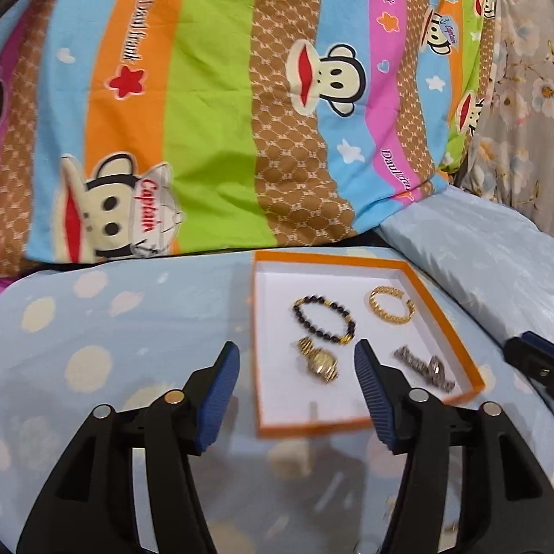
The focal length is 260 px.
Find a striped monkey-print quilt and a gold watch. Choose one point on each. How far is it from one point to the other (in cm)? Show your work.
Striped monkey-print quilt: pixel (209, 127), depth ≈ 34.6 cm
Gold watch: pixel (320, 362), depth ≈ 21.3 cm
Difference in the image plane ≈ 34.1 cm
Depth difference = 34.6 - 21.3 = 13.3 cm
Straight-line distance = √(difference in the image plane² + depth difference²) = √(34.1² + 13.3²) = 36.6 cm
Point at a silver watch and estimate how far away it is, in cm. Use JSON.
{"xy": [428, 370], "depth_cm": 21.9}
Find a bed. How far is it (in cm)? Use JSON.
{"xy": [82, 324], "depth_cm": 19.7}
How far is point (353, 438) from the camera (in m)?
0.17
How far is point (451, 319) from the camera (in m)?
0.30
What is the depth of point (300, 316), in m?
0.26
